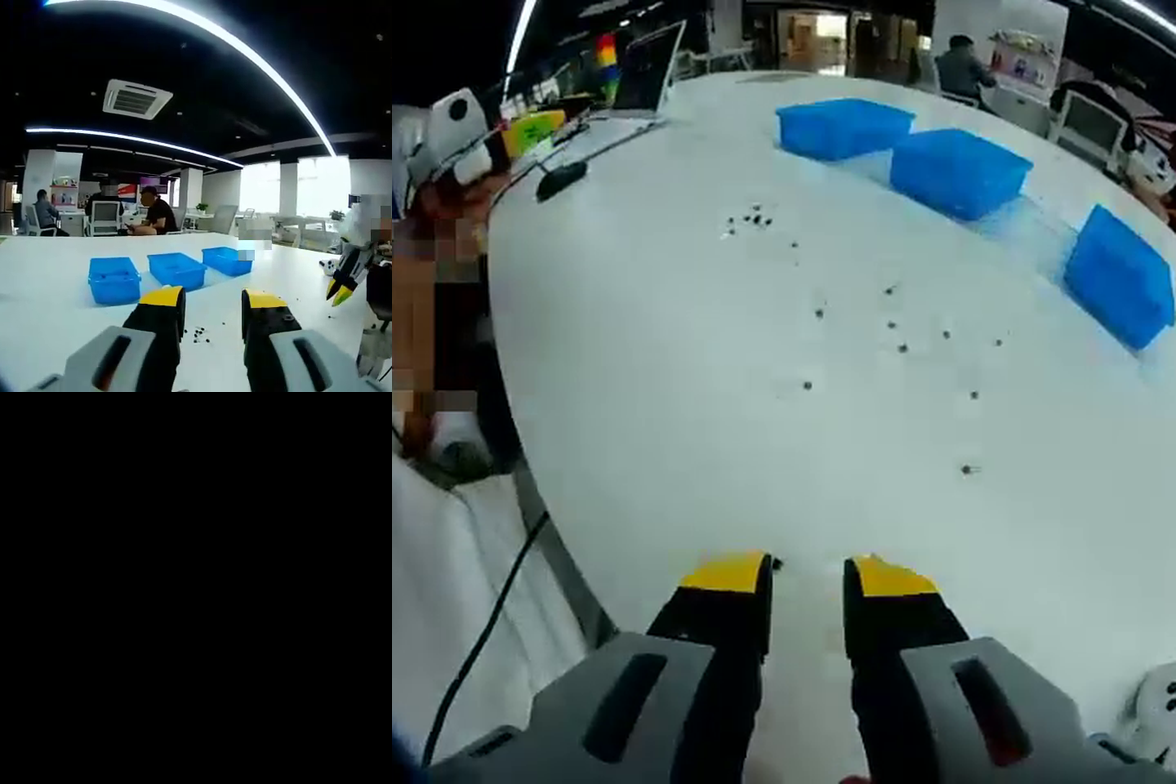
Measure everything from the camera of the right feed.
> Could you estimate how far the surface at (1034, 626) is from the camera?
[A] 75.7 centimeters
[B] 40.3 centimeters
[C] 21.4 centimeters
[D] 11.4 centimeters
D
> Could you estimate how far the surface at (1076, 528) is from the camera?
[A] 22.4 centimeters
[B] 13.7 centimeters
B
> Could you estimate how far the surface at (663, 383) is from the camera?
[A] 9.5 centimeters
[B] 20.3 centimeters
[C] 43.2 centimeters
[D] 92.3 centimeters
B
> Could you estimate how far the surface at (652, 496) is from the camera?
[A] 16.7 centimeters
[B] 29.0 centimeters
A
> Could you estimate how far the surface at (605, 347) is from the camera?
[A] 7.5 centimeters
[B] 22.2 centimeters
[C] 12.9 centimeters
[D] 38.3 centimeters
B
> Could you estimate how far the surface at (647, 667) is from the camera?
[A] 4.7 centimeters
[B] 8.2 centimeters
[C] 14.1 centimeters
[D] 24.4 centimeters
A
